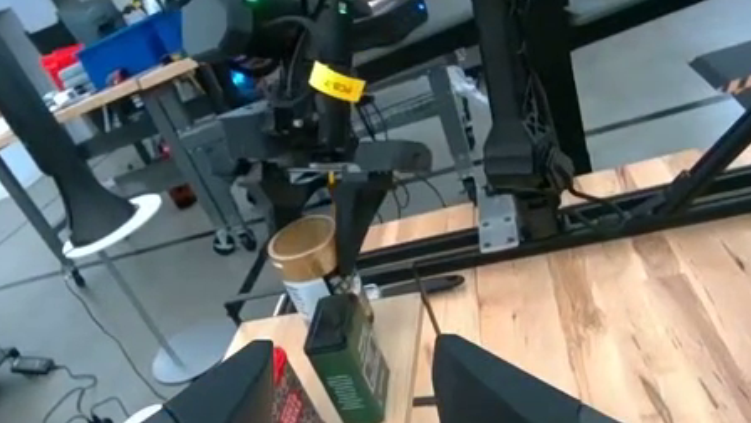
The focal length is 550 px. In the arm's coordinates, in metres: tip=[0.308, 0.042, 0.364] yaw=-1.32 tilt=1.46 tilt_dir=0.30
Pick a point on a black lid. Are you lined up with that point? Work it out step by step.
Black lid: pixel (334, 311)
Spot straight below the gripper: below the picture
Error right in the picture: about -0.046 m
Error up in the picture: about 0.242 m
Picture right, in the arm's axes = (cos(yaw), sin(yaw)) = (cos(-1.32), sin(-1.32)) = (0.248, -0.969)
Picture up, in the arm's axes = (-sin(yaw), cos(yaw)) = (0.969, 0.248)
Move = error right * picture right + error up * picture up = -0.046 * (0.248, -0.969) + 0.242 * (0.969, 0.248) = (0.223, 0.105) m
Target = tip + move = (0.308, 0.042) + (0.223, 0.105) = (0.531, 0.147) m
Length of the move = sqrt(0.223^2 + 0.105^2) = 0.246 m
Lined up (within 0.02 m)? 0.246 >= 0.02, so no
